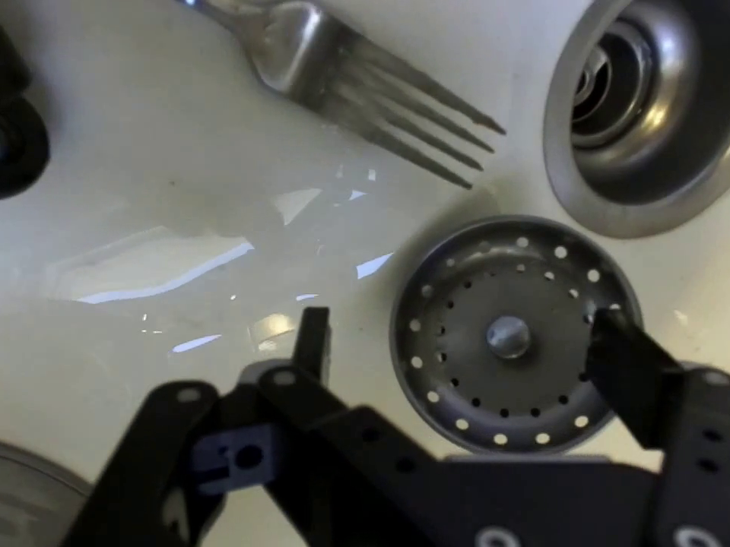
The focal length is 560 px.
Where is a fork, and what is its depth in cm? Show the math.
Location: (318, 63)
Opposite edges: (313, 111), (362, 35)
Size in pixels = √((362 − 313)² + (111 − 35)²) = 90 px
Actual size ≈ 2.6 cm
Distance = focal length × actual size / size in pixels = 560 × 2.6 / 90 = 16.2 cm
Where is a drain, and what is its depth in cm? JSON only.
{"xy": [511, 286], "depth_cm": 20.0}
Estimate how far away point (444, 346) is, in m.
0.203
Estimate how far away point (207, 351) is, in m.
0.197
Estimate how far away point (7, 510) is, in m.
0.173
